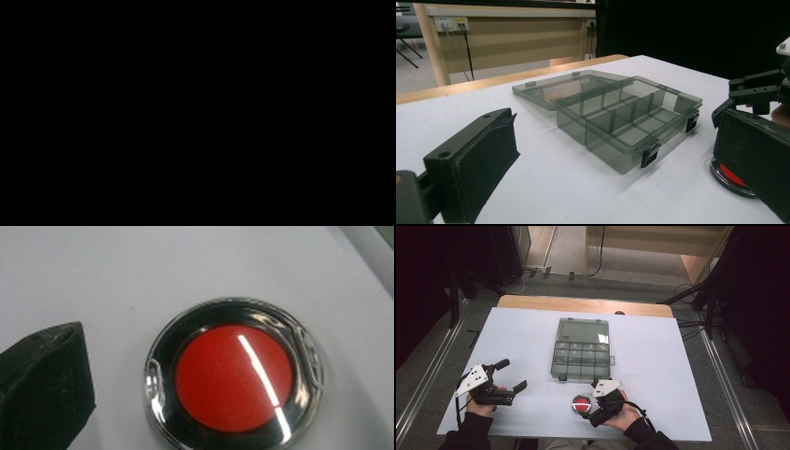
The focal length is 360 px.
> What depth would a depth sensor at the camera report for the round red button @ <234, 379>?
Roughly 12.3cm.
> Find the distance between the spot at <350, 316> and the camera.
Close to 13.5cm.
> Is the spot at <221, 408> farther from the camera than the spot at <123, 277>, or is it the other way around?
The spot at <123, 277>, by depth.
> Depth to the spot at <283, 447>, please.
I'd say 11.1cm.
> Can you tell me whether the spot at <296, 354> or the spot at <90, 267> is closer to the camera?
It's the spot at <296, 354>.
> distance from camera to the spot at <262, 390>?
About 12.0cm from the camera.
